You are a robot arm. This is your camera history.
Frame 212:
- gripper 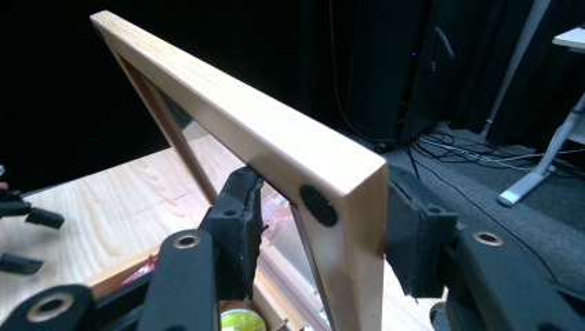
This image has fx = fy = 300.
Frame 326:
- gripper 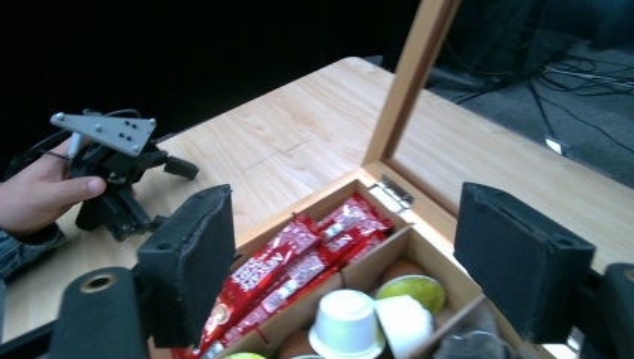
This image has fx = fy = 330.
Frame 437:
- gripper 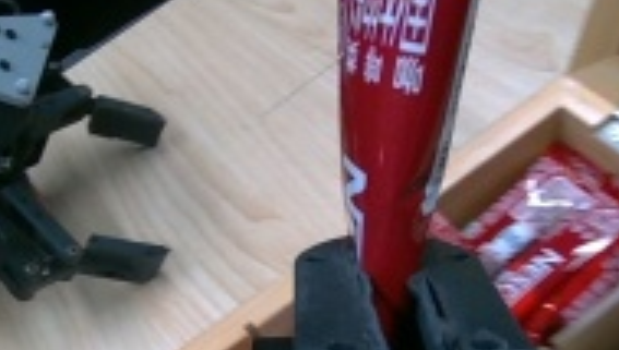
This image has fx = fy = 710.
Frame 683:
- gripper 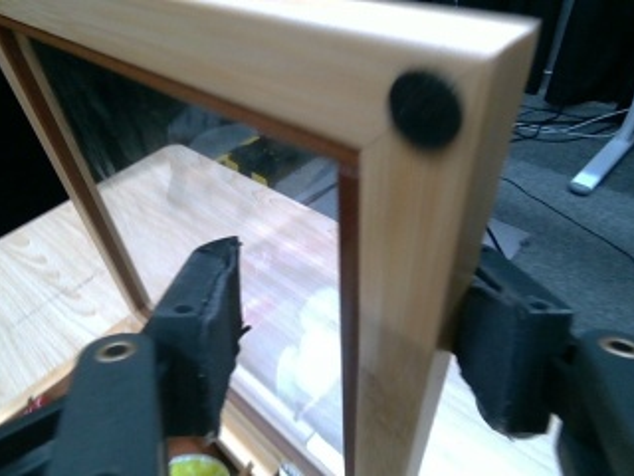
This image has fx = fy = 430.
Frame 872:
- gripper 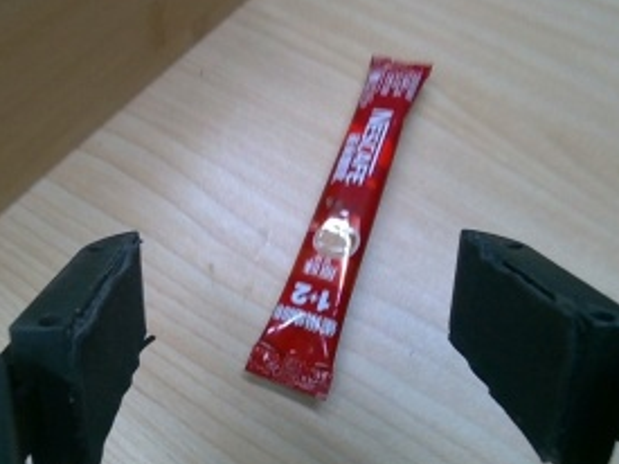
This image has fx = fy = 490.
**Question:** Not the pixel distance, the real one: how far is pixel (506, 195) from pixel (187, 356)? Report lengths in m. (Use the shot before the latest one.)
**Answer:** 1.57 meters

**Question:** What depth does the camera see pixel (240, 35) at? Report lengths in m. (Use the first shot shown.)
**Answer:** 1.27 meters

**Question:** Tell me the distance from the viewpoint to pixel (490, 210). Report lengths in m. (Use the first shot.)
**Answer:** 1.39 meters

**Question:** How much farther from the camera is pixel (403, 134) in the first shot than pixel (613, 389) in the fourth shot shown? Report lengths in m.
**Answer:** 1.62 meters

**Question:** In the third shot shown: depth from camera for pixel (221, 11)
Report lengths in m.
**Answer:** 0.49 meters

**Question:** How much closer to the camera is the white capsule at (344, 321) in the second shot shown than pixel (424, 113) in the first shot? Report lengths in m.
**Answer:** 1.52 meters

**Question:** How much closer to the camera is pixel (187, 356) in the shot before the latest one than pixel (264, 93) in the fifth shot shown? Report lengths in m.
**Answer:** 0.15 meters

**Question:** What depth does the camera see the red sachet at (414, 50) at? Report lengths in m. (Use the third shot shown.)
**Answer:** 0.08 meters

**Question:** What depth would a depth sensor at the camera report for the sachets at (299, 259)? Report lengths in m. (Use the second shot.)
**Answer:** 0.25 meters

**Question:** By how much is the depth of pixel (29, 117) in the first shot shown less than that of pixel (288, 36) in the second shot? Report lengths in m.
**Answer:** 0.32 meters

